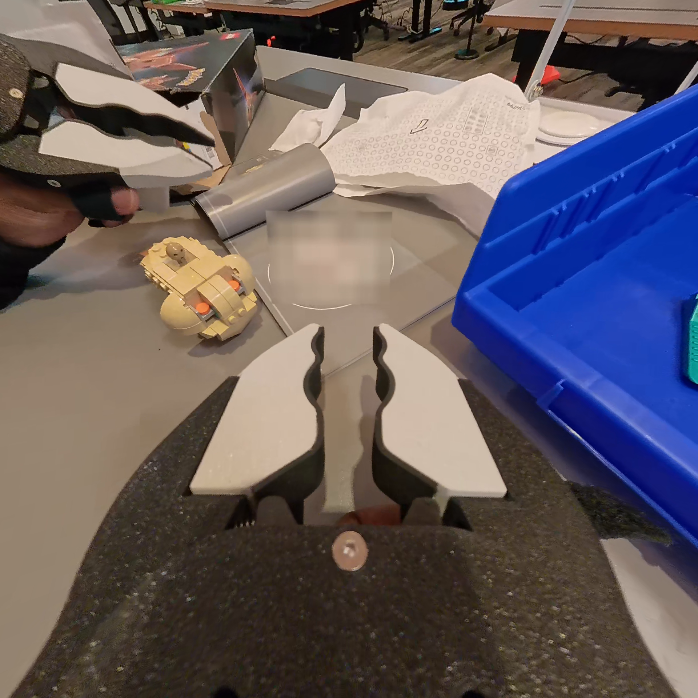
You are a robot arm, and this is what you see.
The distance from the camera to the point at (202, 441) is 72 mm.
The distance from the camera to the roll at (272, 185) is 274 mm.
The distance from the camera to the blue bin at (566, 264) is 197 mm.
